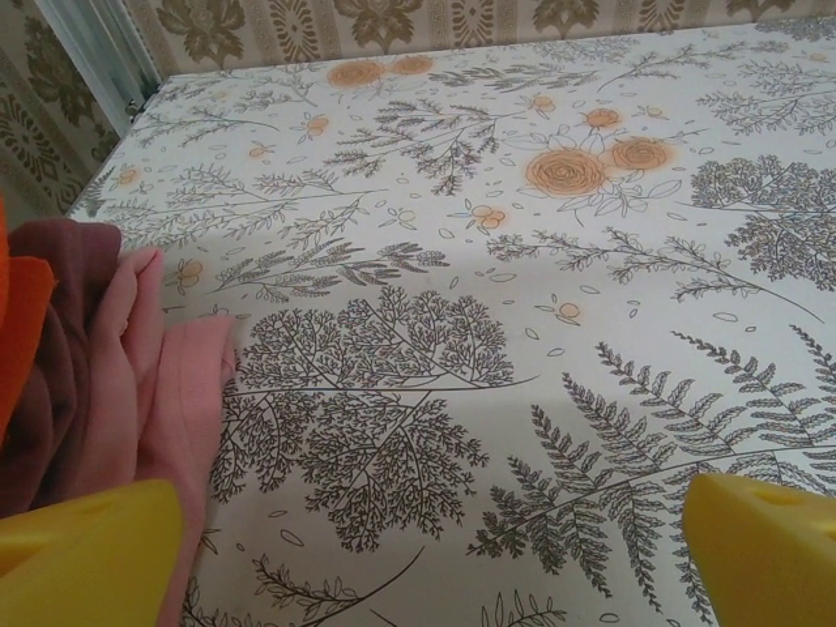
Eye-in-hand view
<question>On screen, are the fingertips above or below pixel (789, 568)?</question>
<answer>above</answer>
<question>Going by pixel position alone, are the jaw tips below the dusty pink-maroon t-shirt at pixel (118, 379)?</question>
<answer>yes</answer>
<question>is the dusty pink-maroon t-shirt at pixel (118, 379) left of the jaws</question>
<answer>yes</answer>
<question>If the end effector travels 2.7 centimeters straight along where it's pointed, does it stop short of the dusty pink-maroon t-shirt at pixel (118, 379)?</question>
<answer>yes</answer>
